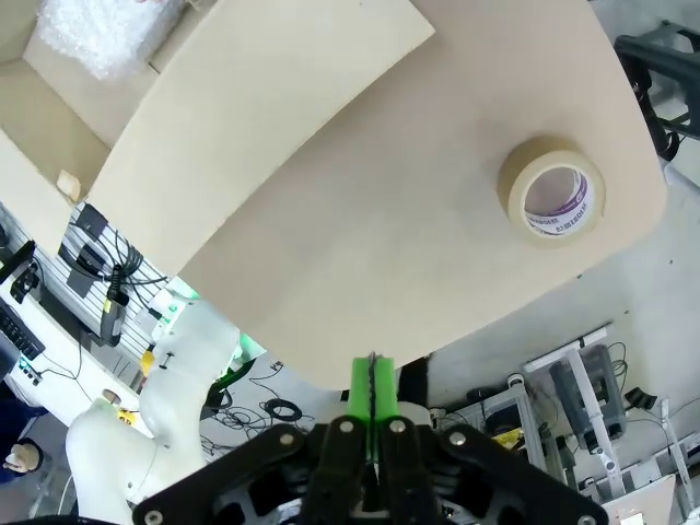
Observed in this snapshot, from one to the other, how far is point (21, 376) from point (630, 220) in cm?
156.3

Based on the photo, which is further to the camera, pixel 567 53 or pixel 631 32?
pixel 631 32

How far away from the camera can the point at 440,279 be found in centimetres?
47.6

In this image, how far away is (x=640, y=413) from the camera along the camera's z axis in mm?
2135

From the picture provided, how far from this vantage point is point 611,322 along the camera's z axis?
165.6 centimetres

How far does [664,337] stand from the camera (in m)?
1.696

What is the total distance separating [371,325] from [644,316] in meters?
1.865

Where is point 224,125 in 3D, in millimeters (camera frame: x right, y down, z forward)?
(-98, -114, 279)

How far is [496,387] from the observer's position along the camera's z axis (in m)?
1.984

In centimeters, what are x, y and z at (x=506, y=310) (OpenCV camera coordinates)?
(21.0, 5.1, 49.4)

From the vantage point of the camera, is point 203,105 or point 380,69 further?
point 203,105

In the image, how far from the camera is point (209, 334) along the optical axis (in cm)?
68.3

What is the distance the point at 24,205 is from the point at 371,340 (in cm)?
49.9

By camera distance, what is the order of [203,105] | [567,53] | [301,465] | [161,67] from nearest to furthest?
[301,465], [203,105], [567,53], [161,67]

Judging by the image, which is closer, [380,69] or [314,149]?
[380,69]

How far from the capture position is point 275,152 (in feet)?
0.943

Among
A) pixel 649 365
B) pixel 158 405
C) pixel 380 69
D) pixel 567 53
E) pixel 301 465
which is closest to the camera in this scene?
pixel 301 465

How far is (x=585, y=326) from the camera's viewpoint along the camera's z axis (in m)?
1.686

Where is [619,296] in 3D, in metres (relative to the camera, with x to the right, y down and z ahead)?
(1.291, 0.118, 1.562)

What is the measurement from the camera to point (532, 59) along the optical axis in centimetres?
31.3

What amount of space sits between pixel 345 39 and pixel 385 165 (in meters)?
0.176

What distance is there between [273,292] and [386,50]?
35.4cm

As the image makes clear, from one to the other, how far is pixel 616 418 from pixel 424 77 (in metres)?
1.895
